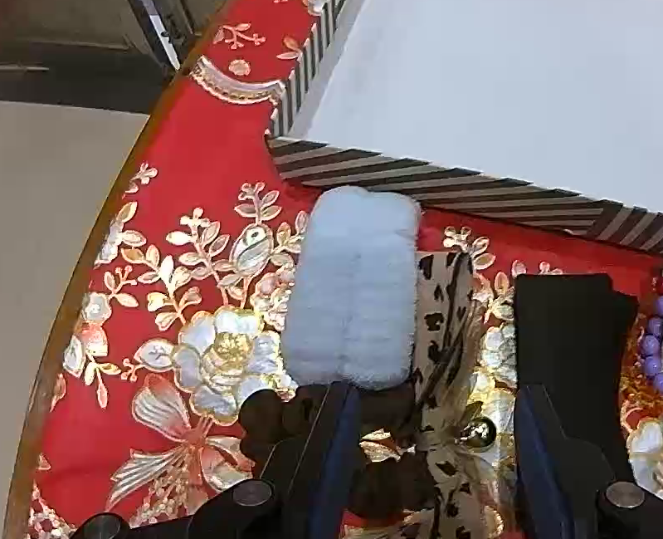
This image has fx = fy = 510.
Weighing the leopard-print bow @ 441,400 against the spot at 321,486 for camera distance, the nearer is the spot at 321,486.
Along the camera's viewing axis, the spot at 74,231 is 50.2 inches out.
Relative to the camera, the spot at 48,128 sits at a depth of 56.2 inches.
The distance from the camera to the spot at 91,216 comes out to 50.5 inches.
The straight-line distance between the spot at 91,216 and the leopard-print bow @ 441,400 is 51.7 inches.
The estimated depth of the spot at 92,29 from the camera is 49.9 inches.
